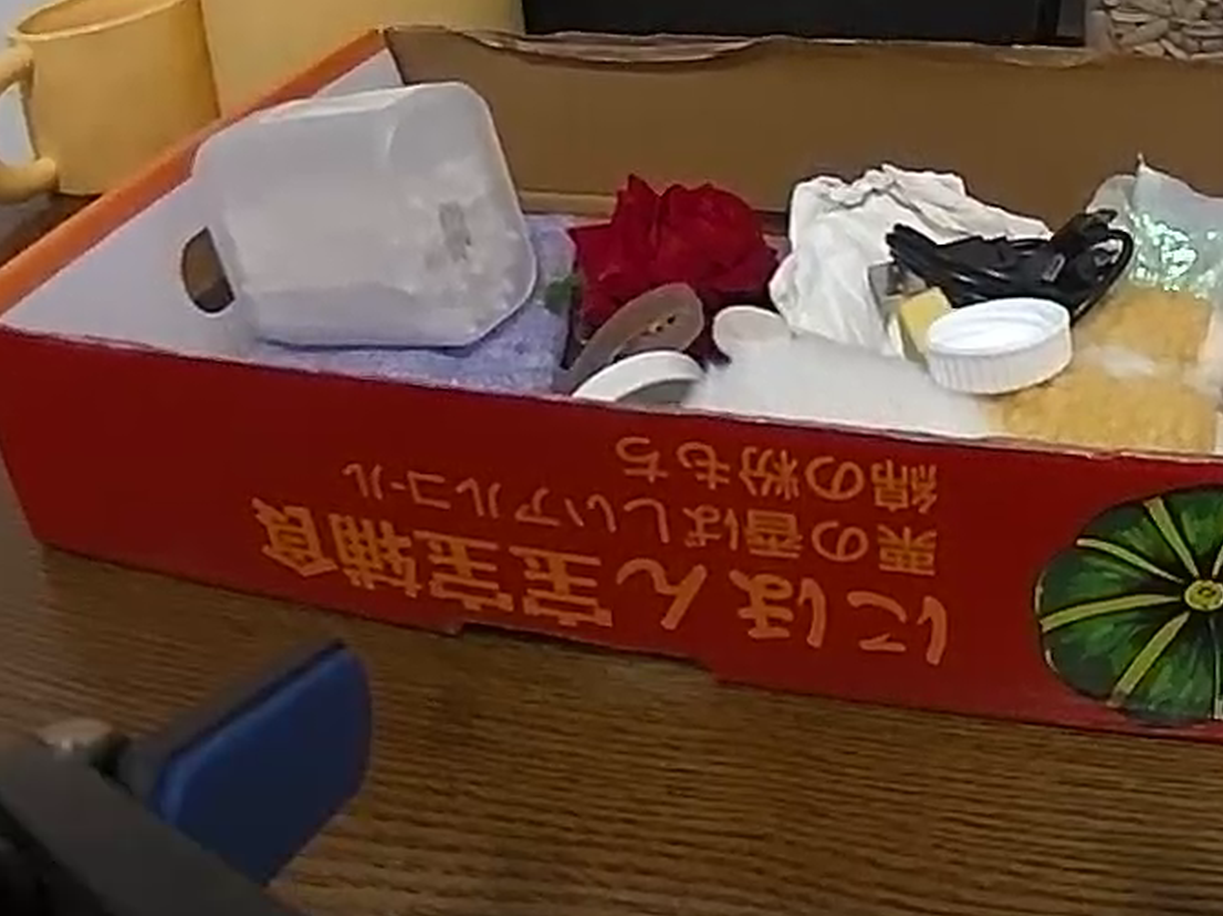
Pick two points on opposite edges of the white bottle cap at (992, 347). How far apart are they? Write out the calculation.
Real span ≈ 3.0 cm
Opposite edges: (923, 354), (1072, 340)
Span in the image = √((1072 - 923)² + (354 - 340)²) = 150 px
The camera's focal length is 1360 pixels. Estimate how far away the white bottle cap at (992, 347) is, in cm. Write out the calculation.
Distance from the camera = focal length · real span / span in the image = 1360 · 3.0 / 150 = 27.2 cm
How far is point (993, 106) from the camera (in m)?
0.44
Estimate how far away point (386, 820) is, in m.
0.24
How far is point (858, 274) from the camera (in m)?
0.34
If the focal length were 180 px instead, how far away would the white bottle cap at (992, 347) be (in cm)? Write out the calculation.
Distance from the camera = focal length · real span / span in the image = 180 · 3.0 / 150 = 3.6 cm
